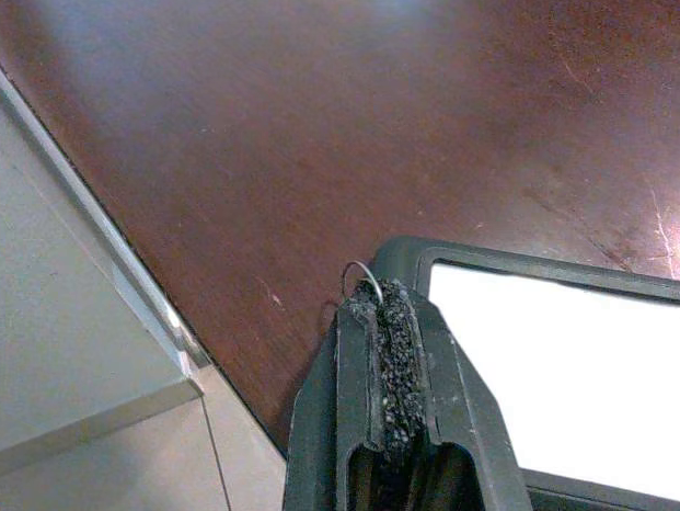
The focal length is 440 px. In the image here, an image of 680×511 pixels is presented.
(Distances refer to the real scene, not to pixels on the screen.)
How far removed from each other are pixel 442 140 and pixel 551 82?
0.180 ft

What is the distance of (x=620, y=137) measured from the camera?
156 millimetres

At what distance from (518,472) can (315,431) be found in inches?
1.13

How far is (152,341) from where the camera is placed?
26.86 inches

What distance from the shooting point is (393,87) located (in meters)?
0.17

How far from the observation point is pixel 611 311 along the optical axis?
11.1cm

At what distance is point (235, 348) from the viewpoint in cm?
11.8

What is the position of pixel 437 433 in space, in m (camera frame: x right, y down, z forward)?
(0.014, 0.025, 0.063)

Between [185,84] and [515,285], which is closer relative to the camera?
[515,285]

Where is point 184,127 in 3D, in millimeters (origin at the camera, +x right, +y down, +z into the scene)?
(-57, -46, 159)

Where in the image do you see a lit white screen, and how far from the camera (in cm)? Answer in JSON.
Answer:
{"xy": [559, 377], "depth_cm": 10.3}

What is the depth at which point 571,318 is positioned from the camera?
109 millimetres

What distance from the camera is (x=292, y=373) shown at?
11.7cm

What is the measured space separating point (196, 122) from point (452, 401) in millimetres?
136

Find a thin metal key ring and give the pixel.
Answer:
[369, 279]

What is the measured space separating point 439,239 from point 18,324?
0.55 meters

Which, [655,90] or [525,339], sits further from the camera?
[655,90]

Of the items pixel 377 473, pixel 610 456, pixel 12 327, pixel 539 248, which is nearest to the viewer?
pixel 377 473

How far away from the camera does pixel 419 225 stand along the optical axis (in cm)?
13.9
